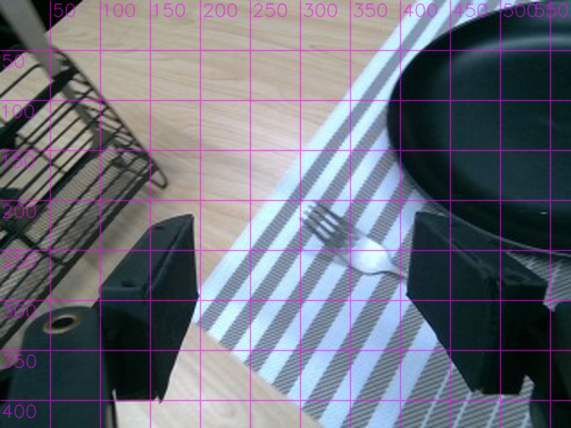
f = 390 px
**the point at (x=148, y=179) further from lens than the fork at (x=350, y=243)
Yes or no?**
Yes.

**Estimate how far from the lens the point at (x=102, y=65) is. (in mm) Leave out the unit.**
466

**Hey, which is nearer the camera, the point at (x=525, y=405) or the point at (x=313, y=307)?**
point at (x=525, y=405)

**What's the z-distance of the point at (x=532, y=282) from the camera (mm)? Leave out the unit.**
69

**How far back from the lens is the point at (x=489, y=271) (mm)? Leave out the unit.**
73

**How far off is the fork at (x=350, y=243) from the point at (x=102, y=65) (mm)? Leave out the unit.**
393

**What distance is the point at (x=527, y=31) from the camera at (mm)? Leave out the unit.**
295

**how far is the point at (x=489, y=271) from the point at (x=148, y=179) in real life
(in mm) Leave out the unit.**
306

